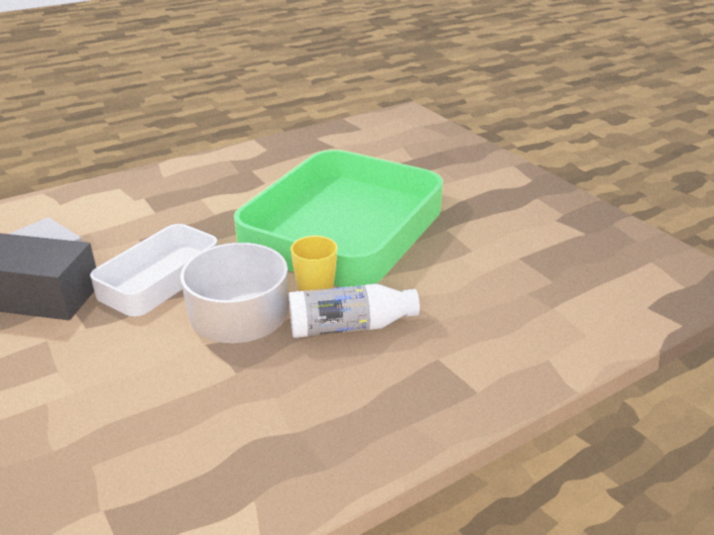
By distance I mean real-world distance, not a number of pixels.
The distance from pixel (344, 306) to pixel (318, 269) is 0.058 metres.
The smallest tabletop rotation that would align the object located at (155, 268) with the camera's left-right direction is 57 degrees.
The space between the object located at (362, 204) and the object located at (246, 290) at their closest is 0.041 metres.
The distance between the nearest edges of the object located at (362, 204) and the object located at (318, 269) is 0.011 metres.
